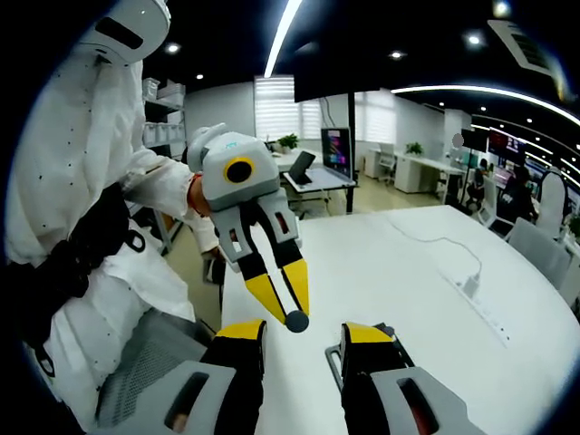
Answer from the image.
distance camera to point <314, 323> ... 33.7 centimetres
distance camera to point <306, 335> ... 31.3 centimetres
distance camera to point <206, 122> ... 347.5 centimetres
distance camera to point <393, 136> ... 430.4 centimetres
